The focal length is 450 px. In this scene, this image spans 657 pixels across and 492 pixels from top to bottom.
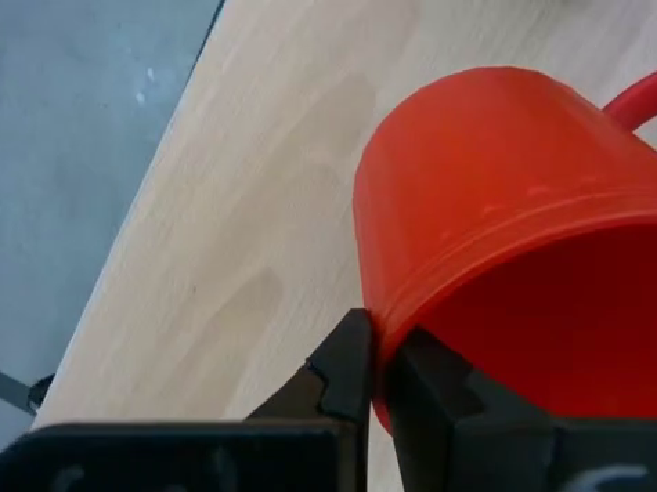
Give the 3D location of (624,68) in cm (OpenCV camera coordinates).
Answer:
(12.4, -7.4, 18.5)

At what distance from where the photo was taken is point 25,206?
1.213 m

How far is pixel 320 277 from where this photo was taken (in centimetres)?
20.1

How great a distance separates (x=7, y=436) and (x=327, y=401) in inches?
61.73

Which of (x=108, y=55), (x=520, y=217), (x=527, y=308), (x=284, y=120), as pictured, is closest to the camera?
(x=520, y=217)

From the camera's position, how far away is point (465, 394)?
6.5 centimetres

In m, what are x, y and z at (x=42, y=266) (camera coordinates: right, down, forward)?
(-0.777, 0.055, 1.214)

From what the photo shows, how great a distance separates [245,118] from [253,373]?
0.116m

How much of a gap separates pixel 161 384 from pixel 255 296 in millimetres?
63

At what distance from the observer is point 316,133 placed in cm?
19.7

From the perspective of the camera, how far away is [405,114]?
0.398 feet

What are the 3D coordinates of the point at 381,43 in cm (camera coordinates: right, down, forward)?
(2.3, -8.7, 19.3)

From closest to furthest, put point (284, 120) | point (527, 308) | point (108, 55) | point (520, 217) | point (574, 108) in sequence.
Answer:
point (520, 217)
point (574, 108)
point (527, 308)
point (284, 120)
point (108, 55)

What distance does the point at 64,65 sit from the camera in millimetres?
1189

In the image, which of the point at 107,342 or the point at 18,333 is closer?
the point at 107,342

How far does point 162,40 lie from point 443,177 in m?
1.270

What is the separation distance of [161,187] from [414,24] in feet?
0.434

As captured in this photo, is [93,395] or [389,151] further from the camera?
[93,395]

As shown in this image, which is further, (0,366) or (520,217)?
(0,366)

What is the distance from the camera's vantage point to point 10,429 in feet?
4.077

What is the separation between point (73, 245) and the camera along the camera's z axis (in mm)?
1202

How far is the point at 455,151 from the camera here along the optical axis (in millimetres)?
98

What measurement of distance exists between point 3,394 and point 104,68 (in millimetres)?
938
